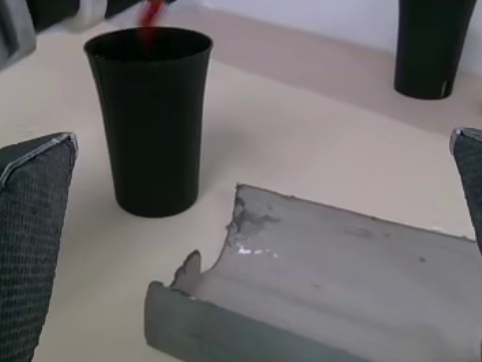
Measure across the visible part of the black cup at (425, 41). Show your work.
Actual span ≈ 6.2 cm
Edges: (398, 39), (463, 44)
Apparent span = √((463 - 398)² + (44 - 39)²) = 65 px
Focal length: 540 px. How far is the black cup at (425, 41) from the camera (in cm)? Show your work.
Distance from the camera = focal length · actual span / apparent span = 540 · 6.2 / 65 = 51.5 cm
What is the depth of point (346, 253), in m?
0.318
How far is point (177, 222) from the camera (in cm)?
35.6
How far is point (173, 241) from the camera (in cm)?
33.7
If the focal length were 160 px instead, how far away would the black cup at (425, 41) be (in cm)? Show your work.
Distance from the camera = focal length · actual span / apparent span = 160 · 6.2 / 65 = 15.3 cm
